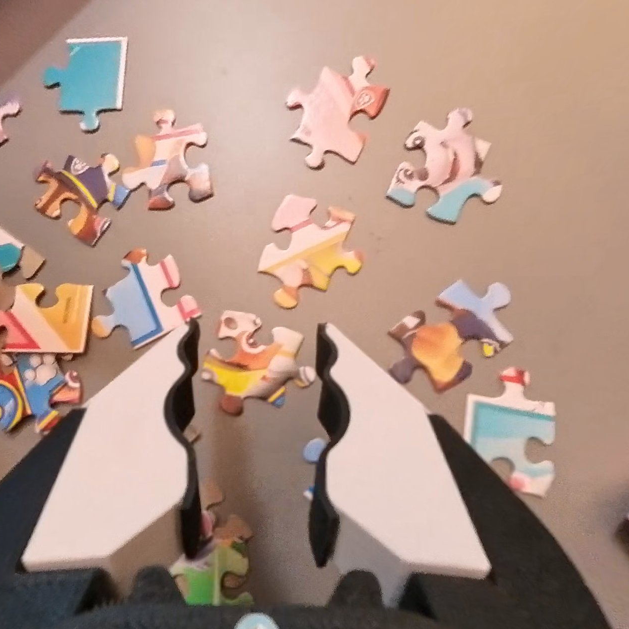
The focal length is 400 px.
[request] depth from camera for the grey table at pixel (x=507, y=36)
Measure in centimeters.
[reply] 21.4 centimeters
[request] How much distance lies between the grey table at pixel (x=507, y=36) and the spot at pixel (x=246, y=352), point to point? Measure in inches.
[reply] 7.3 inches
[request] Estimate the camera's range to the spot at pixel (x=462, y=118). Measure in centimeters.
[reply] 20.5 centimeters
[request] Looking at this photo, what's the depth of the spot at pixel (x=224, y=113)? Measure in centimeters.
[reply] 20.5 centimeters
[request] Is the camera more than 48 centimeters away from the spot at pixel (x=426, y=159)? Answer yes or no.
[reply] no
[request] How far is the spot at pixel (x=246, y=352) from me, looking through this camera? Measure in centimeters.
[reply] 17.9 centimeters
